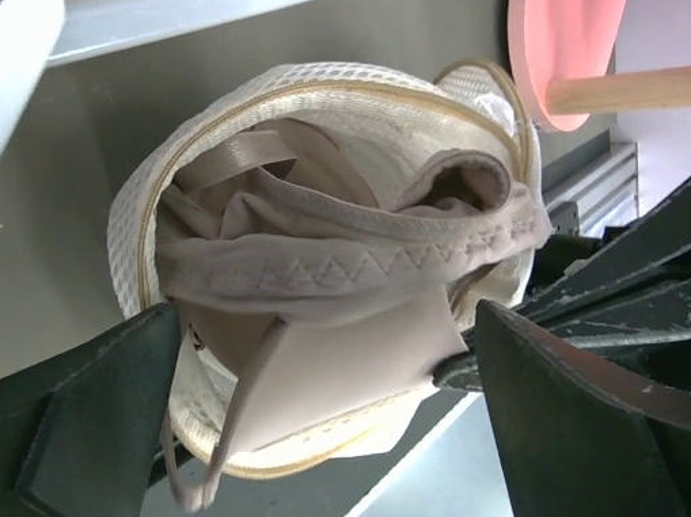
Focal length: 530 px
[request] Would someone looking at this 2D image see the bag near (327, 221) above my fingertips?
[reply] yes
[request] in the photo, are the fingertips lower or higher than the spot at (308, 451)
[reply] higher
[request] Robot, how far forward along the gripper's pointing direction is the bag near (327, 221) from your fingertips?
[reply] 0.6 in
